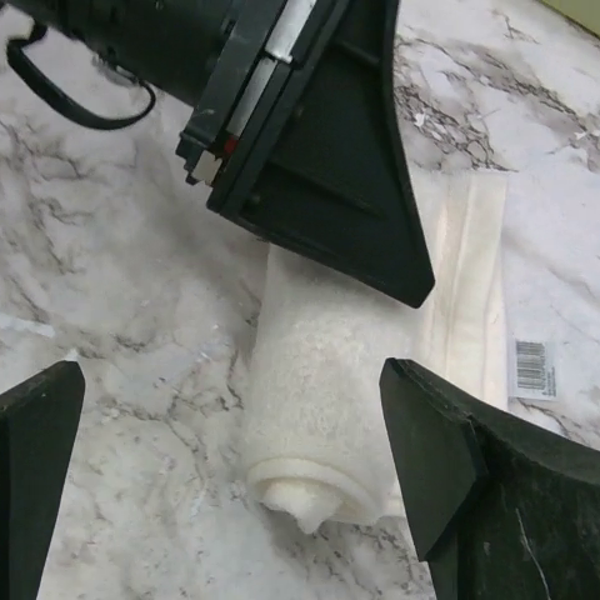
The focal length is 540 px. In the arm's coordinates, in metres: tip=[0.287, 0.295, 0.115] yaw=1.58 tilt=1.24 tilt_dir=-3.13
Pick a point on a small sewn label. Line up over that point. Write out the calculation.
Small sewn label: at (531, 353)
Going straight down, the gripper lands at: (239, 410)
Gap right in the picture ~ 0.136 m
Gap up in the picture ~ 0.032 m
Picture right, in the arm's axes = (cos(yaw), sin(yaw)) = (cos(1.58), sin(1.58)) = (-0.009, 1.000)
Picture up, in the arm's axes = (-sin(yaw), cos(yaw)) = (-1.000, -0.009)
Move = gap right * picture right + gap up * picture up = 0.136 * (-0.009, 1.000) + 0.032 * (-1.000, -0.009) = (-0.033, 0.136) m
Target = tip + move = (0.287, 0.295) + (-0.033, 0.136) = (0.254, 0.431) m
Distance to move = sqrt((-0.033)**2 + 0.136**2) = 0.140 m
Lined up already (within 0.02 m)? 0.140 >= 0.02, so no
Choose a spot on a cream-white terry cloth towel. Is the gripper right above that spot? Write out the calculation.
Cream-white terry cloth towel: at (336, 328)
Going straight down, the gripper lands at: (239, 410)
Gap right in the picture ~ 0.036 m
Gap up in the picture ~ 0.028 m
Picture right, in the arm's axes = (cos(yaw), sin(yaw)) = (cos(1.58), sin(1.58)) = (-0.009, 1.000)
Picture up, in the arm's axes = (-sin(yaw), cos(yaw)) = (-1.000, -0.009)
Move = gap right * picture right + gap up * picture up = 0.036 * (-0.009, 1.000) + 0.028 * (-1.000, -0.009) = (-0.028, 0.036) m
Target = tip + move = (0.287, 0.295) + (-0.028, 0.036) = (0.259, 0.331) m
Distance to move = sqrt((-0.028)**2 + 0.036**2) = 0.046 m
Lined up (within 0.02 m)? 0.046 >= 0.02, so no
